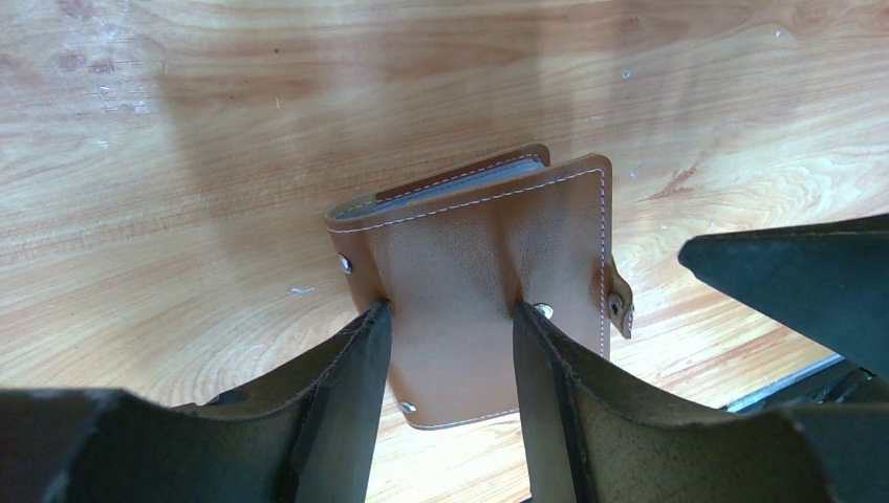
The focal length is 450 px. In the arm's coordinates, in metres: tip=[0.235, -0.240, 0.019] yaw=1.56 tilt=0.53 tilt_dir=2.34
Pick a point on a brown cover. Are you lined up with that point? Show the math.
Brown cover: at (498, 243)
Spot straight below the gripper: (448, 308)
Gap right in the image ≈ 0.013 m
Gap up in the image ≈ 0.025 m
Image right, in the arm's axes = (cos(yaw), sin(yaw)) = (cos(1.56), sin(1.56)) = (0.011, 1.000)
Image up, in the arm's axes = (-sin(yaw), cos(yaw)) = (-1.000, 0.011)
Move = gap right * image right + gap up * image up = 0.013 * (0.011, 1.000) + 0.025 * (-1.000, 0.011) = (-0.025, 0.013) m
Target = tip + move = (0.235, -0.240) + (-0.025, 0.013) = (0.210, -0.227) m
Length of the move = sqrt((-0.025)^2 + 0.013^2) = 0.028 m
Lined up (within 0.02 m)? 0.028 >= 0.02, so no
